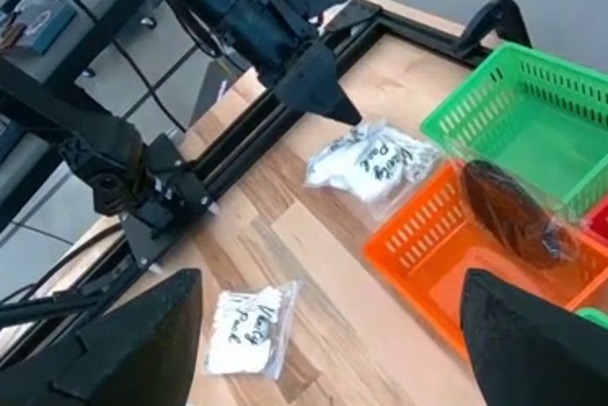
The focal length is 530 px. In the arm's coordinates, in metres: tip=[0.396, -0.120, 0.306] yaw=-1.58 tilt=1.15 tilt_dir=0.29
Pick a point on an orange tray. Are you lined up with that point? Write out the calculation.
Orange tray: at (429, 245)
Where the gripper would land if lowered straight down: below the picture
Gap right in the picture ~ -0.055 m
Gap up in the picture ~ 0.211 m
Picture right, in the arm's axes = (cos(yaw), sin(yaw)) = (cos(-1.58), sin(-1.58)) = (-0.009, -1.000)
Picture up, in the arm's axes = (-sin(yaw), cos(yaw)) = (1.000, -0.009)
Move = gap right * picture right + gap up * picture up = -0.055 * (-0.009, -1.000) + 0.211 * (1.000, -0.009) = (0.211, 0.053) m
Target = tip + move = (0.396, -0.120) + (0.211, 0.053) = (0.607, -0.067) m
Distance to move = sqrt(0.211**2 + 0.053**2) = 0.218 m
Lined up (within 0.02 m)? 0.218 >= 0.02, so no
